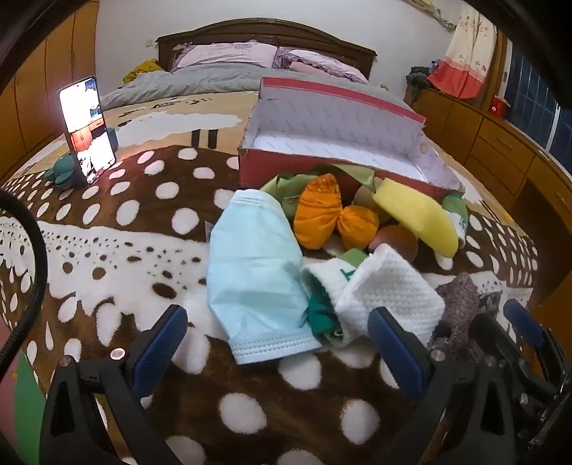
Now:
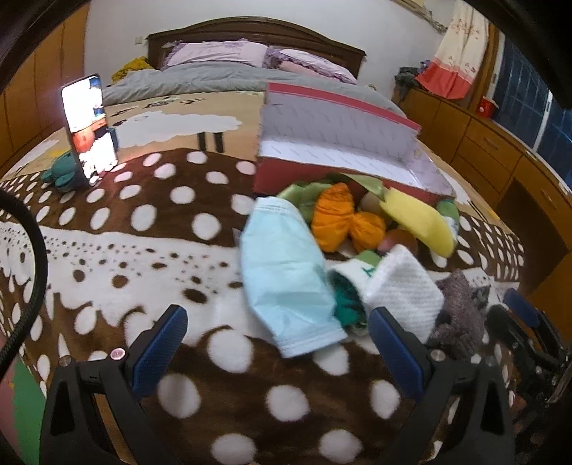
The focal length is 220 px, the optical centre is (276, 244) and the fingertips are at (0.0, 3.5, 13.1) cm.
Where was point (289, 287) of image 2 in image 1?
[254, 286]
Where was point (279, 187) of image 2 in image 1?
[263, 180]
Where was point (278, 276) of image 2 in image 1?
[244, 273]
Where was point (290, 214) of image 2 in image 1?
[268, 207]
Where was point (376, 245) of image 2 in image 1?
[368, 243]
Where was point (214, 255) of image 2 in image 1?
[188, 250]
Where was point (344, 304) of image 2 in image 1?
[317, 310]
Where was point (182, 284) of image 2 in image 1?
[153, 278]
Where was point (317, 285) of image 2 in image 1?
[286, 286]
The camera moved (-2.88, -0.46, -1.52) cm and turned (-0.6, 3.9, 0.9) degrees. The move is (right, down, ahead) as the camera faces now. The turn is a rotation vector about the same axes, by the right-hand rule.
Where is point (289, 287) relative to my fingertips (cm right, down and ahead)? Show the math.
In image 1: (254, 286)
Lens distortion: small
Corrected for the turn = (254, 286) rotated by (0.6, -3.9, -0.9) degrees = (239, 284)
Disparity in x = 239 - 289 = -50 px
Pixels from centre = 239 - 276 = -37 px
Depth = (focal length * move right - pixels from centre * move ahead) / disparity = (220 * (-2.88) - (-37) * (-1.52)) / (-50) = (-633.6 - 56.24) / (-50) = -689.84 / (-50) = 13.8 cm
Right of the camera = (x - centre x) * depth / focal length = (289 - 276) * 13.8 / 220 = 0.8 cm
Down from the camera = (y - centre y) * depth / focal length = (287 - 244) * 13.8 / 220 = 2.7 cm
Offset = (right, down, depth) - fingertips = (0.8, 2.7, 13.8) - (0.0, 3.5, 13.1) = (0.8, -0.8, 0.7) cm
Is that point where the fingertips would close? maybe
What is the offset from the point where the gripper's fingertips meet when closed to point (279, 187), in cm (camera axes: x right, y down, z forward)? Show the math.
In image 1: (263, 180)
Lens distortion: small
Corrected for the turn = (263, 180) rotated by (0.6, -3.9, -0.9) degrees = (247, 177)
Disparity in x = 247 - 279 = -32 px
Pixels from centre = 247 - 276 = -29 px
Depth = (focal length * move right - pixels from centre * move ahead) / disparity = (220 * (-2.88) - (-29) * (-1.52)) / (-32) = (-633.6 - 44.08) / (-32) = -677.68 / (-32) = 21.2 cm
Right of the camera = (x - centre x) * depth / focal length = (279 - 276) * 21.2 / 220 = 0.3 cm
Down from the camera = (y - centre y) * depth / focal length = (187 - 244) * 21.2 / 220 = -5.5 cm
Offset = (right, down, depth) - fingertips = (0.3, -5.5, 21.2) - (0.0, 3.5, 13.1) = (0.3, -9.0, 8.1) cm
Is that point where the fingertips would close? no
